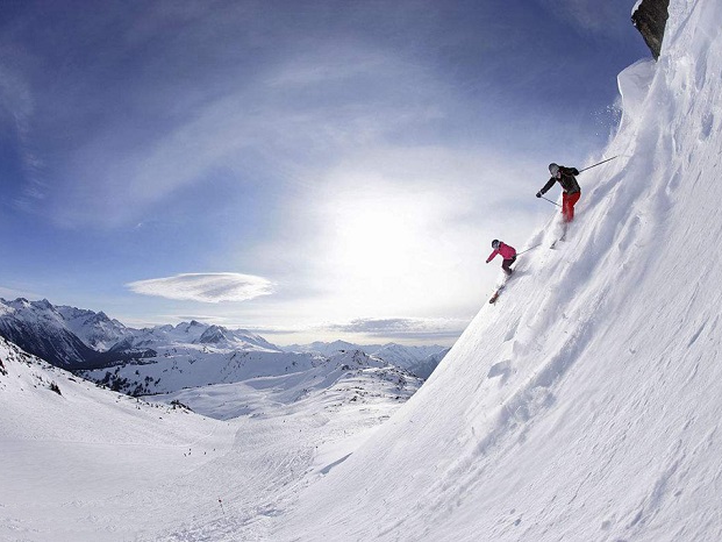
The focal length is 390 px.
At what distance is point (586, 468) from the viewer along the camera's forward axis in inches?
208

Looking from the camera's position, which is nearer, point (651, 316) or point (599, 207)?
point (651, 316)

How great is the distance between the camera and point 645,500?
13.6 feet

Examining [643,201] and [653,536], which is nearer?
[653,536]

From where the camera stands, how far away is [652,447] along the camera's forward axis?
4.65 m

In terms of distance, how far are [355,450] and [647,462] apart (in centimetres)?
1293

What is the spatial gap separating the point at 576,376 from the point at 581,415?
95 centimetres

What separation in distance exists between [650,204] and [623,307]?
2532 millimetres

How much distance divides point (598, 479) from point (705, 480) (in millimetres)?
1310

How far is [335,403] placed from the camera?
70299 millimetres

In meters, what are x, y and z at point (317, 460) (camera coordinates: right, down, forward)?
(-2.07, 8.93, 18.43)

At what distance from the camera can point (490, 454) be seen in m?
7.32

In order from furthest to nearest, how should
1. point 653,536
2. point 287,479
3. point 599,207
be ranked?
point 287,479
point 599,207
point 653,536

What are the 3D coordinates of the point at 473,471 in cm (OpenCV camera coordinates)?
(206, 368, 729)

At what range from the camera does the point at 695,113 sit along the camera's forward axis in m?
8.29

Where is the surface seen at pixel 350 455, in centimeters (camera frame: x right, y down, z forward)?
(-44, 732, 1556)

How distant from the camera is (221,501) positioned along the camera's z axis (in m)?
16.4

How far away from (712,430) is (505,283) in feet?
32.8

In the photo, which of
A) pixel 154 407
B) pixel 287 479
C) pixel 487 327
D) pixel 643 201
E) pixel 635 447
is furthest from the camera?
pixel 154 407

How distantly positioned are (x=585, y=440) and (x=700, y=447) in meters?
1.67

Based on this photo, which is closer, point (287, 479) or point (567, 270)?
point (567, 270)

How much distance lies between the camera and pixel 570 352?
7439 mm

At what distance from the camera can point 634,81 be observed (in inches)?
569
